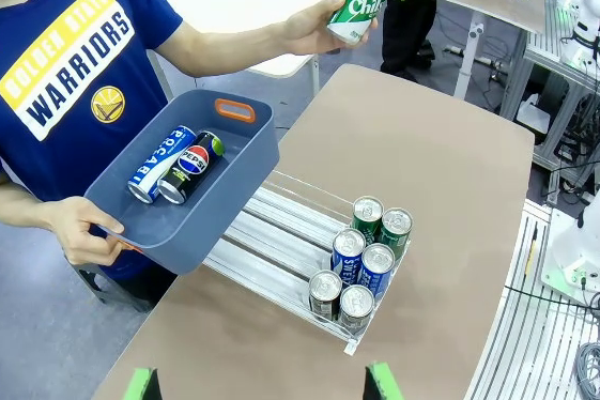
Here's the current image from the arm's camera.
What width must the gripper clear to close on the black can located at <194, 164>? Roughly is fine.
Around 5 cm.

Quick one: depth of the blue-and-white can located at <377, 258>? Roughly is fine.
Around 58 cm.

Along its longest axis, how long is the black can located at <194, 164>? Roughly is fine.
Around 12 cm.

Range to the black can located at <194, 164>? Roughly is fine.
Around 56 cm.

